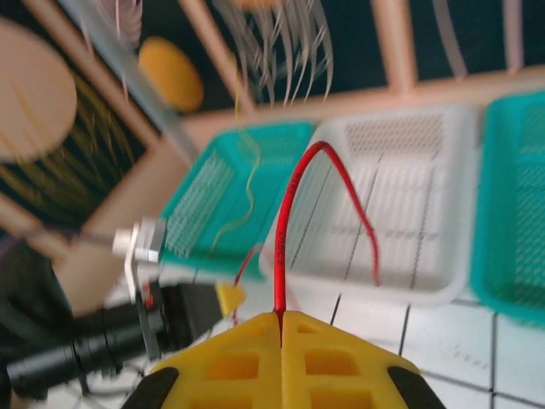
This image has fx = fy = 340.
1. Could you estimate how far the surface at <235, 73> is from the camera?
The surface at <235, 73> lies at roughly 72.9 cm from the camera.
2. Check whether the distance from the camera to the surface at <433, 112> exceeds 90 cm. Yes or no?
no
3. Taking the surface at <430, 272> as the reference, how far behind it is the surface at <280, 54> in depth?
Taking the surface at <430, 272> as the reference, the surface at <280, 54> is farther away by 17.3 cm.
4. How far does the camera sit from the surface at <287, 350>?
The estimated depth of the surface at <287, 350> from the camera is 7.0 cm.
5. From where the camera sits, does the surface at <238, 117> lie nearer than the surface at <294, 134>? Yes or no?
no
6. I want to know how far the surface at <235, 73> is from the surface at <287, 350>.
The distance from the surface at <235, 73> to the surface at <287, 350> is 73.8 cm.
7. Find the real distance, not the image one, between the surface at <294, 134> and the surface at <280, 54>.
The segment joining the surface at <294, 134> and the surface at <280, 54> has a length of 15.6 cm.
